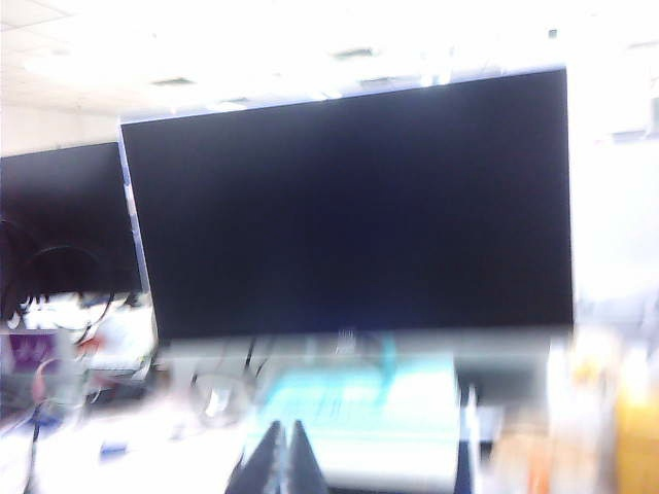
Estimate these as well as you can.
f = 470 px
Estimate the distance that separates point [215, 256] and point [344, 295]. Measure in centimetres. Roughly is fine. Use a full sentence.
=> Point [215, 256] and point [344, 295] are 17 cm apart.
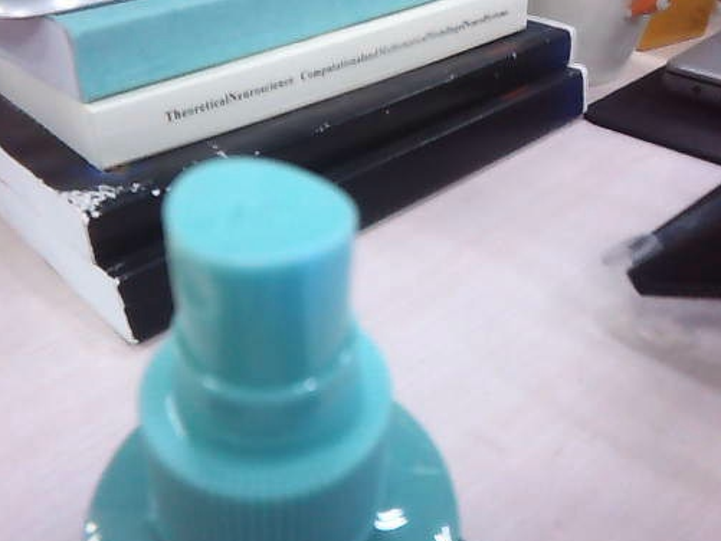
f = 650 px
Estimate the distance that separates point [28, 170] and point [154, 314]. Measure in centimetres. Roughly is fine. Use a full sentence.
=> Point [28, 170] and point [154, 314] are 7 cm apart.
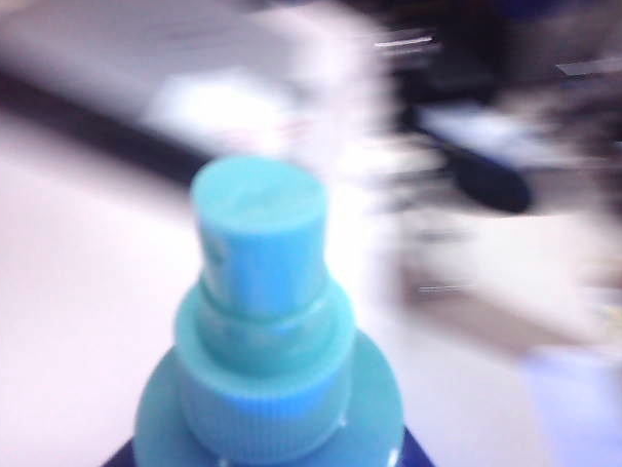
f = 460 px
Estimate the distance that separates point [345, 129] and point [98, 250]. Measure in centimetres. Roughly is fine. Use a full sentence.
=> Point [345, 129] and point [98, 250] are 28 cm apart.
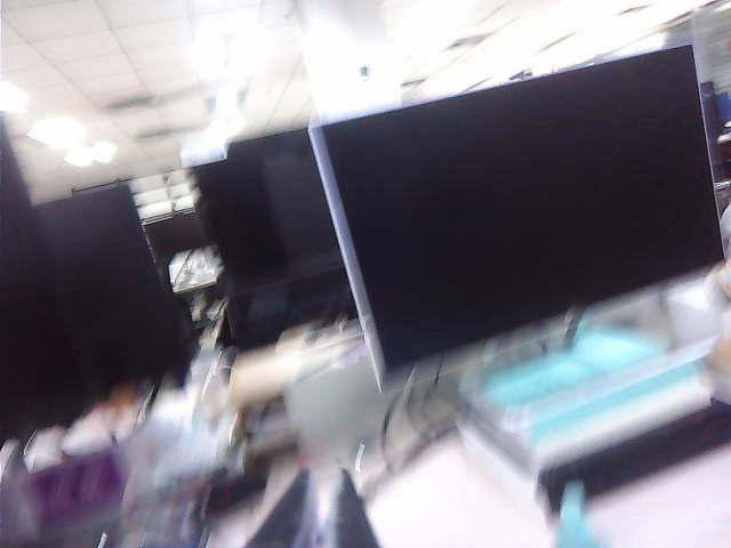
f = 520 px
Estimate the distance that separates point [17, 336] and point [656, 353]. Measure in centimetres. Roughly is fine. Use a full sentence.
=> Point [17, 336] and point [656, 353] are 84 cm apart.
